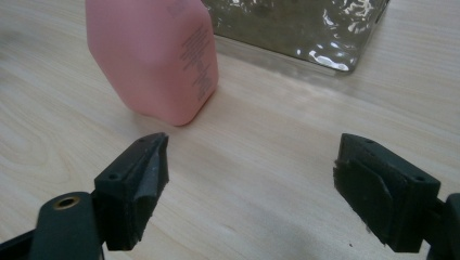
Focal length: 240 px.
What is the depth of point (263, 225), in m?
0.140
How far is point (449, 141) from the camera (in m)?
0.166
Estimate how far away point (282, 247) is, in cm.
13.2
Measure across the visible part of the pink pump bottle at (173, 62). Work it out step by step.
Actual size ~ 8.3 cm
Edge pixels: (98, 62), (216, 62)
Apparent size = 216 - 98 = 118 px
